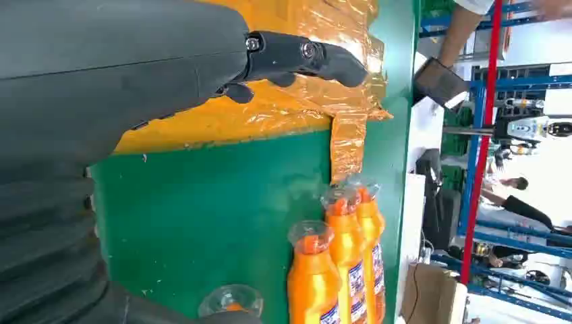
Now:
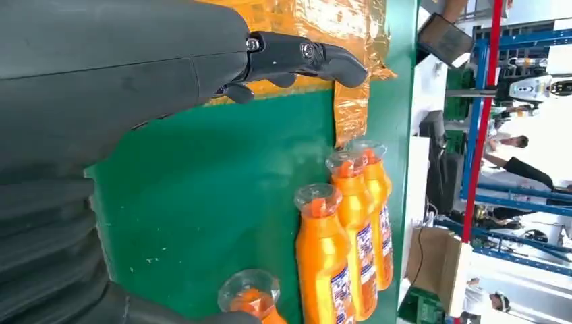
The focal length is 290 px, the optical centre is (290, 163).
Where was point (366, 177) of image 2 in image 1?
[359, 215]
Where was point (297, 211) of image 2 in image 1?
[290, 246]
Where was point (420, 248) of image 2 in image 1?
[415, 286]
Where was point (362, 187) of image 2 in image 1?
[355, 225]
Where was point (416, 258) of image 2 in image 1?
[411, 296]
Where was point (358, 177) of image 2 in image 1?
[351, 215]
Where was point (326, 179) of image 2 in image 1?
[320, 215]
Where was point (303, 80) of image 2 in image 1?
[301, 122]
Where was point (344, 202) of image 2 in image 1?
[336, 239]
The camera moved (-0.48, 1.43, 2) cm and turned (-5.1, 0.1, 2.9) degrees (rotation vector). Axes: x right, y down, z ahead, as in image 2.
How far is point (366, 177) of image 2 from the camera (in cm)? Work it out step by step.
Same point in image 1: (359, 215)
Lens distortion: small
Without the rotation = (359, 215) rotated by (5.1, -0.1, -2.9) degrees = (360, 185)
Parallax in y = 185 - 177 = 8 px, too small to triangulate
Depth by eye ≈ 47.8 cm
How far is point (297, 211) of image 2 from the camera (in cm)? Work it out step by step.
Same point in image 1: (290, 246)
Lens distortion: small
Without the rotation = (290, 246) rotated by (5.1, -0.1, -2.9) degrees = (293, 219)
Parallax in y = 219 - 211 = 8 px, too small to triangulate
Depth by eye ≈ 39.6 cm
